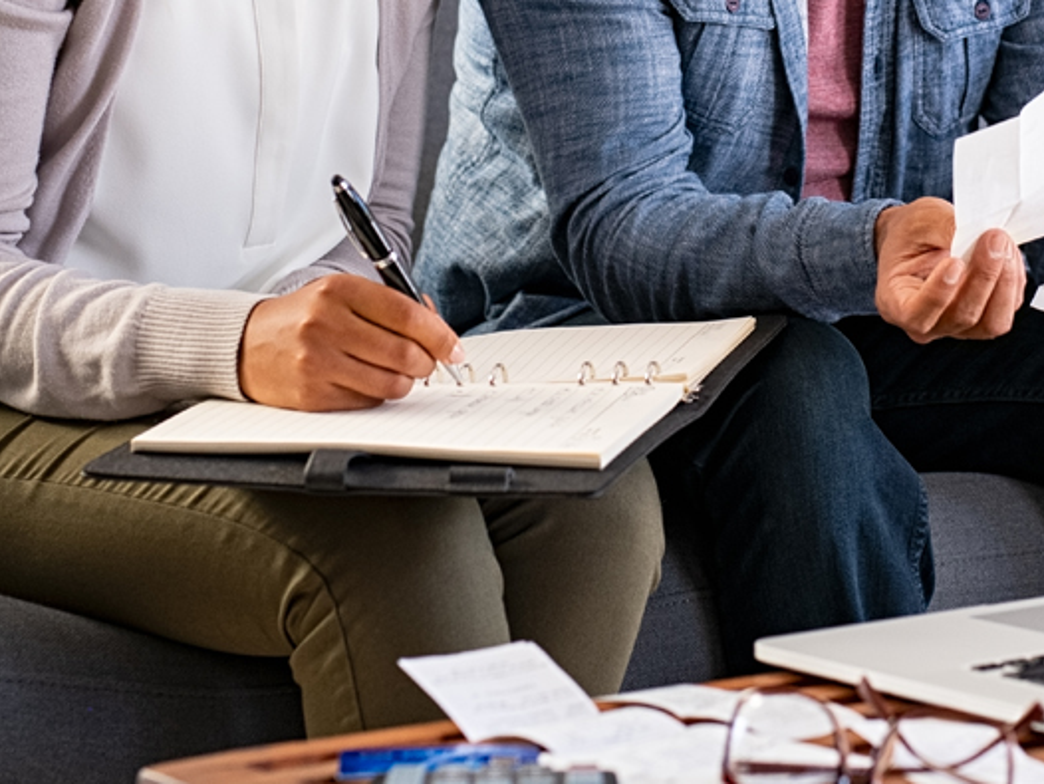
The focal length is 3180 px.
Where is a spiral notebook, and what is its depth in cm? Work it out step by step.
Location: (467, 423)
Edge pixels: (86, 471), (779, 328)
Span in the image = sqrt((779 - 86)**2 + (471 - 328)**2) = 708 px
Physical span ~ 35.5 cm
Depth = focal length * physical span / span in the image = 3180 * 35.5 / 708 = 159.4 cm
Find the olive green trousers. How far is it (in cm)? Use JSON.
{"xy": [261, 554], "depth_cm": 168.2}
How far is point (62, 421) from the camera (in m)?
1.826
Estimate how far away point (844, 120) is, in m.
2.272
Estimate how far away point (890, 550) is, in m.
1.965
